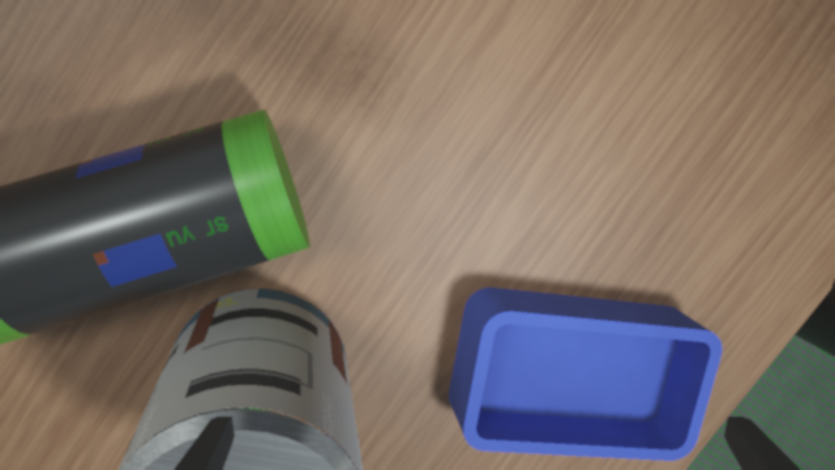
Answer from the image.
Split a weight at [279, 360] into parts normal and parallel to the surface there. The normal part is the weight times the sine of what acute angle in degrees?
0°.
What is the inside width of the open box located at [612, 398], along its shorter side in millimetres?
53 mm.
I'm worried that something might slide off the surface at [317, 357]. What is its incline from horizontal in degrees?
90°.
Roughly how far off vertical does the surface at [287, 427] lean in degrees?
45°.
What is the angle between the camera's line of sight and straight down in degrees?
17°.
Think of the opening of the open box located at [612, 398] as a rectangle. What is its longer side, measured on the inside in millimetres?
100 mm.
